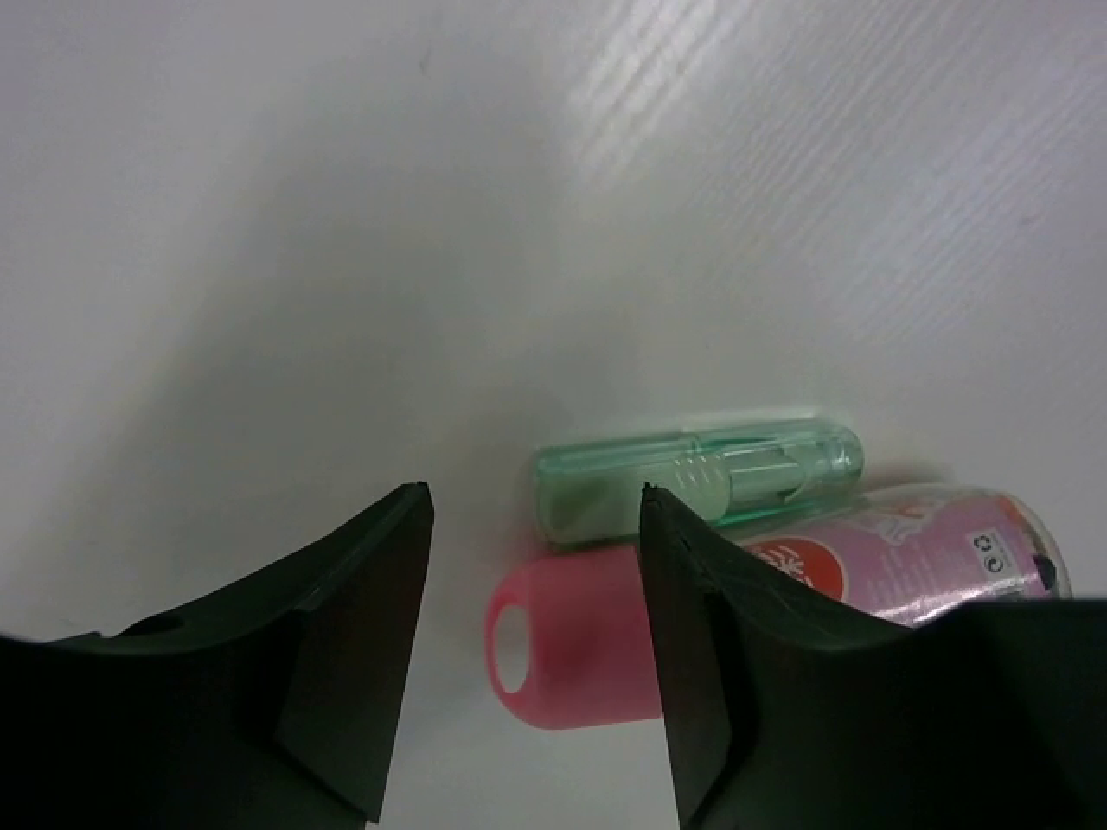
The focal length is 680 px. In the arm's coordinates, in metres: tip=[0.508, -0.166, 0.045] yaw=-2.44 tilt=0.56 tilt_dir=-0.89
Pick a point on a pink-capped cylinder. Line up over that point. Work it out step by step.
Pink-capped cylinder: pixel (900, 562)
Where the gripper would land: (530, 465)
Offset right in the image ≈ 0.083 m
Offset up in the image ≈ -0.015 m
Image right, in the arm's axes = (cos(yaw), sin(yaw)) = (cos(-2.44), sin(-2.44)) = (-0.764, -0.645)
Image up, in the arm's axes = (-sin(yaw), cos(yaw)) = (0.645, -0.764)
Move = offset right · image right + offset up · image up = 0.083 · (-0.764, -0.645) + (-0.015) · (0.645, -0.764) = (-0.073, -0.042) m
Goal = tip + move = (0.508, -0.166) + (-0.073, -0.042) = (0.435, -0.208) m
Distance to move = √((-0.073)² + (-0.042)²) = 0.084 m
Lined up before the move (within 0.02 m)? 0.084 ≥ 0.02, so no
